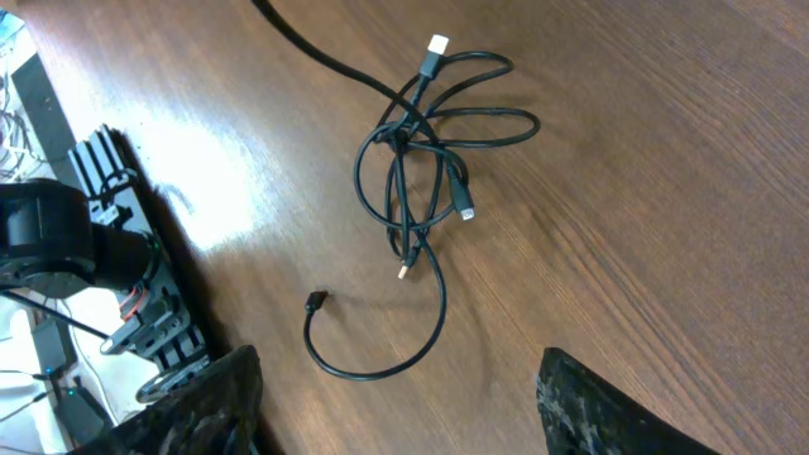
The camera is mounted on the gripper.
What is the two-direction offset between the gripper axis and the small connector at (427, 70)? right by 2.4 cm / up by 4.3 cm
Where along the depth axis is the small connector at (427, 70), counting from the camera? 40.1 cm
